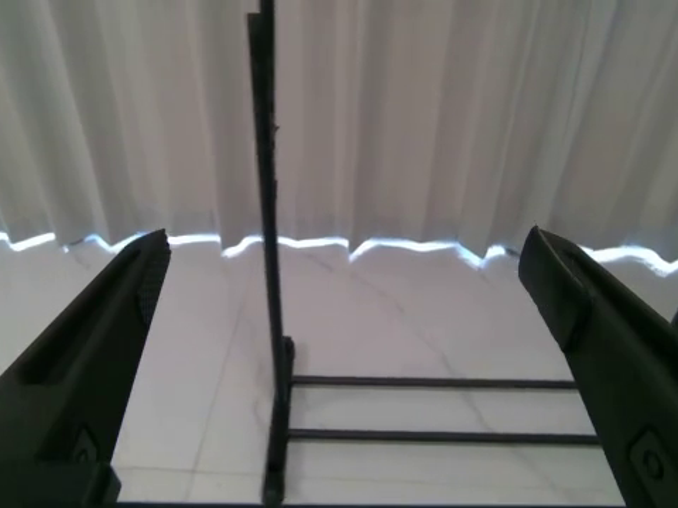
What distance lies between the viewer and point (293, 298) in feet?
4.316

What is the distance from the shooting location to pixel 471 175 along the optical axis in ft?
4.771

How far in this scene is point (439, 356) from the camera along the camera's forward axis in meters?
1.136

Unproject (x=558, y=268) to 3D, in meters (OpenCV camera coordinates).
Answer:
(0.089, 0.006, 0.190)

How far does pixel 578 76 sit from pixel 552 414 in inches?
35.11

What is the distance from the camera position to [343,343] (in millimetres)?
1163

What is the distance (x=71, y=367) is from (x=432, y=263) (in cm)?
142.7

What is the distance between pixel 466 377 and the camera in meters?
1.078

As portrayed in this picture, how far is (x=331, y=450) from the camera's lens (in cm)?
88.4

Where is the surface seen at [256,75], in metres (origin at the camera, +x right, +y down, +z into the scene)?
(-0.107, -0.233, 0.586)

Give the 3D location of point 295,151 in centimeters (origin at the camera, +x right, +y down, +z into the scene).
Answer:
(-13.3, -31.9, 141.2)

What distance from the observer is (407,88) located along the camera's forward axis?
1322 mm

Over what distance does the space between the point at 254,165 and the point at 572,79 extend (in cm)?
93.4

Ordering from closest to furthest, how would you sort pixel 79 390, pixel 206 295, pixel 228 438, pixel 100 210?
pixel 79 390 < pixel 228 438 < pixel 206 295 < pixel 100 210

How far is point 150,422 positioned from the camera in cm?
91.4

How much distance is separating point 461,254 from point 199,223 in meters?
0.891

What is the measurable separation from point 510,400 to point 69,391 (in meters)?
1.045

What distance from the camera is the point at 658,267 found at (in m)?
1.551

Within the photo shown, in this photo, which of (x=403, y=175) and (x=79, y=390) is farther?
(x=403, y=175)

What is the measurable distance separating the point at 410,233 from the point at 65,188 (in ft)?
3.785

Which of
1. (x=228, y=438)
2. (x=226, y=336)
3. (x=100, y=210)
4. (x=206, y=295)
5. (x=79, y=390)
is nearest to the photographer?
(x=79, y=390)

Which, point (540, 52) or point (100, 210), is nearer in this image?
point (540, 52)
